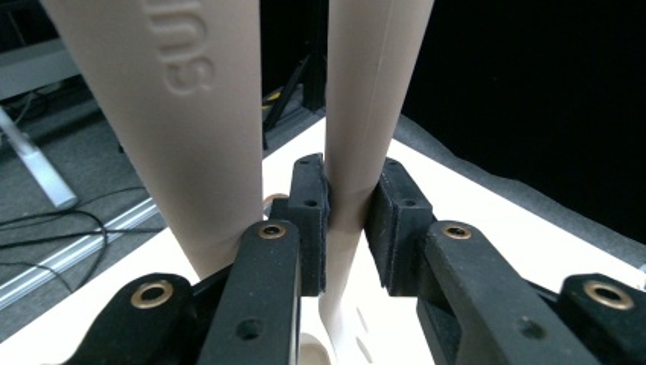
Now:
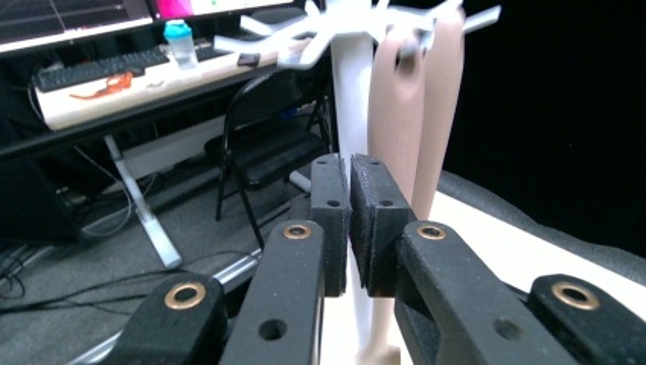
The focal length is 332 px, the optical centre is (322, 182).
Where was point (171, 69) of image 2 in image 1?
out of view
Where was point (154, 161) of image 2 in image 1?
[24, 78]
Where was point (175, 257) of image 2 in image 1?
[69, 196]
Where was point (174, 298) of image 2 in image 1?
on the gripper
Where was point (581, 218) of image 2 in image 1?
[494, 151]
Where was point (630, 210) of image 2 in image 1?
[534, 145]
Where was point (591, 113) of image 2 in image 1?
[518, 47]
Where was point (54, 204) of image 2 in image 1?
out of view
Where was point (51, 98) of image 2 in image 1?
out of view
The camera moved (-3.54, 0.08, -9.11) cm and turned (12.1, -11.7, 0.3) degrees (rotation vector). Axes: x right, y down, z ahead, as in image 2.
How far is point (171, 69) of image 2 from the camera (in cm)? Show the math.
In image 1: out of view, so can't triangulate
Depth ≈ 123.6 cm
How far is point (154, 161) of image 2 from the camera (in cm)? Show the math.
In image 1: (24, 78)
Lens distortion: small
With the camera's turn undone = (24, 78) rotated by (-12.1, 11.7, -0.3) degrees = (136, 161)
Disparity in x = 136 - 154 = -18 px
Pixels from centre = 136 - 322 = -186 px
Depth = (focal length * move right - pixels from centre * move ahead) / disparity = (332 * (-3.54) - (-186) * (-9.11)) / (-18) = (-1175.28 - 1694.46) / (-18) = -2869.74 / (-18) = 159.4 cm
